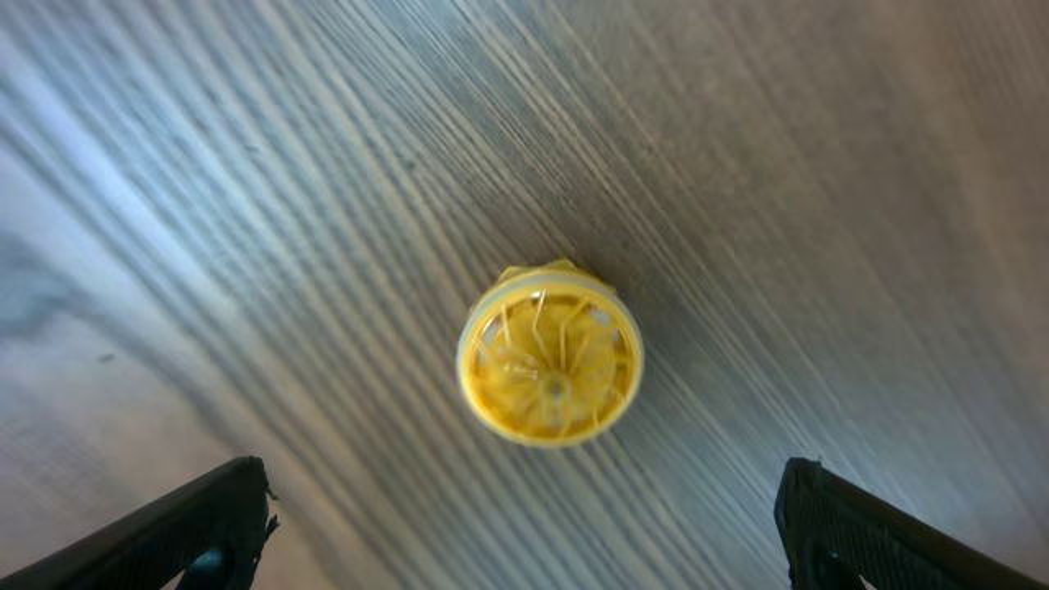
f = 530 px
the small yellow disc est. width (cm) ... 5.1
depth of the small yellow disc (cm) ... 14.4
